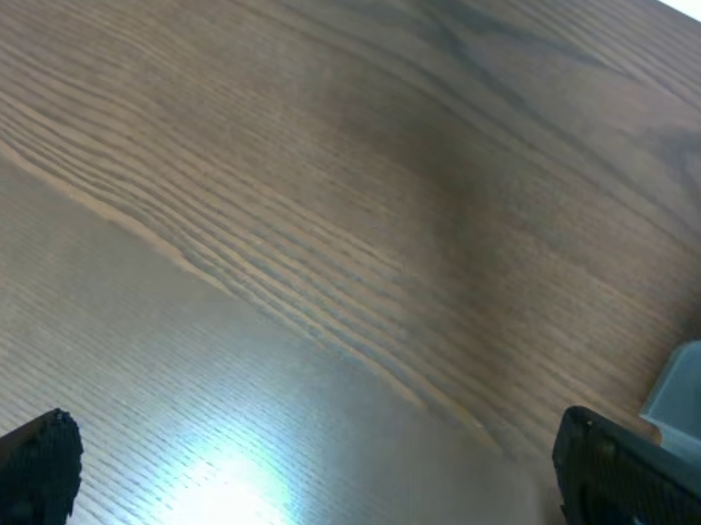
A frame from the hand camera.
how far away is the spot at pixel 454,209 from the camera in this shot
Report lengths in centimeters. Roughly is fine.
About 37cm from the camera.
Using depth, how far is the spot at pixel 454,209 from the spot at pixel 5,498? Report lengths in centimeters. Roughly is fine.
About 33cm, straight-line.
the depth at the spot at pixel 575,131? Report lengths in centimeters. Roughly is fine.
I'd say 38cm.
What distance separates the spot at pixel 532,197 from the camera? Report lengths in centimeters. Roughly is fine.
37cm from the camera.
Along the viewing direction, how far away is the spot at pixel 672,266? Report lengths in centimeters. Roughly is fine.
It's 38cm away.
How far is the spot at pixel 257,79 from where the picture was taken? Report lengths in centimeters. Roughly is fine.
About 37cm from the camera.
